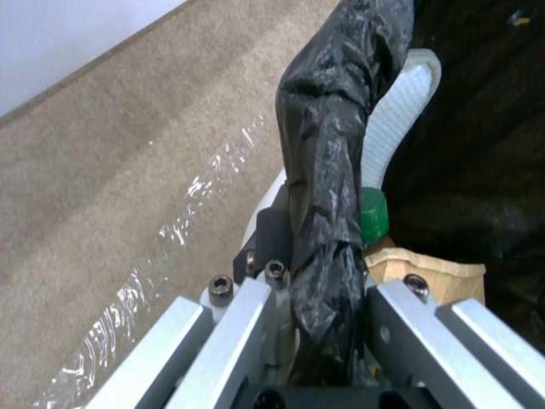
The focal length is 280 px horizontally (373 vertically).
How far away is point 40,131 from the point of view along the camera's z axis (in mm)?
413

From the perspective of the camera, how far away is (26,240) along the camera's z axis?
1.210 ft

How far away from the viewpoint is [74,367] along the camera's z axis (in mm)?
343

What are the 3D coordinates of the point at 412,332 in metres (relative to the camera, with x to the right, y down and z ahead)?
(0.037, 0.025, 0.072)

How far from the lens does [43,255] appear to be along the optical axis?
0.370 metres

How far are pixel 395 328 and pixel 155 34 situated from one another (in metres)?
0.587

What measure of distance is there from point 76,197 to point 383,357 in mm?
451

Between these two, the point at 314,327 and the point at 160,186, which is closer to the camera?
the point at 314,327

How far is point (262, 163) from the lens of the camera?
514mm

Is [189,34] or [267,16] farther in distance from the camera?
[267,16]

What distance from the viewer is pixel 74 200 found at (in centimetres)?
40.1

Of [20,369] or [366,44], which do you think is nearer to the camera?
[366,44]

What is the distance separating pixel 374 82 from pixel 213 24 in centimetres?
56.1

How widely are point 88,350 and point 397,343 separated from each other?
40.0 centimetres

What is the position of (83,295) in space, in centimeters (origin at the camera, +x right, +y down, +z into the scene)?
(-25.1, 9.2, 36.9)

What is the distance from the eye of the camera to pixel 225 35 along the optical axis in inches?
23.09

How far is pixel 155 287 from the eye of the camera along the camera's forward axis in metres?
0.400

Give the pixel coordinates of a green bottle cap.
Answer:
[374, 215]
